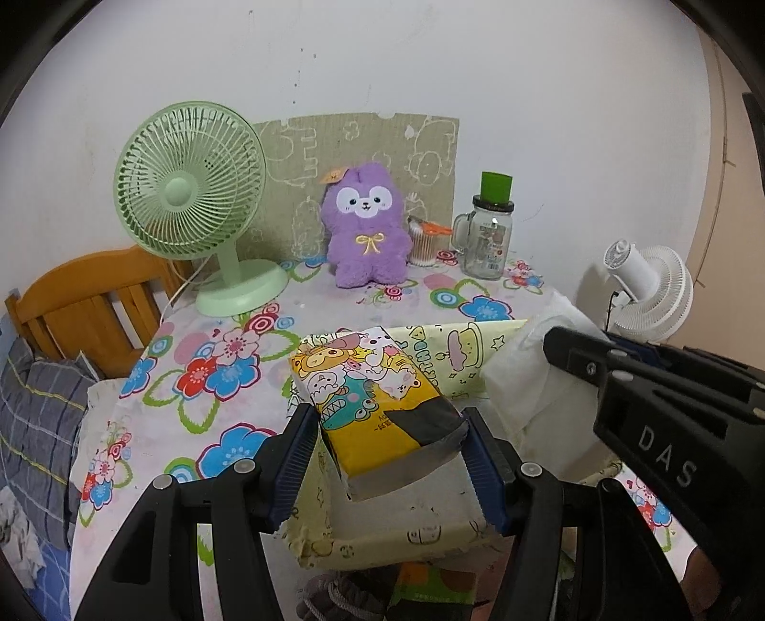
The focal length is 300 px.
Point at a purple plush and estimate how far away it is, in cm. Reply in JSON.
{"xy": [362, 210], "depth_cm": 43.0}
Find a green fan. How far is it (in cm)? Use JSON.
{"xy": [190, 175], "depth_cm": 24.1}
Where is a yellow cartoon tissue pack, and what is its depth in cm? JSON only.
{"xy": [388, 428], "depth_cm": 9.3}
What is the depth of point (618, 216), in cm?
58.5
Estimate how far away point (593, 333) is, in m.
0.115
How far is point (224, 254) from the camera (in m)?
0.408
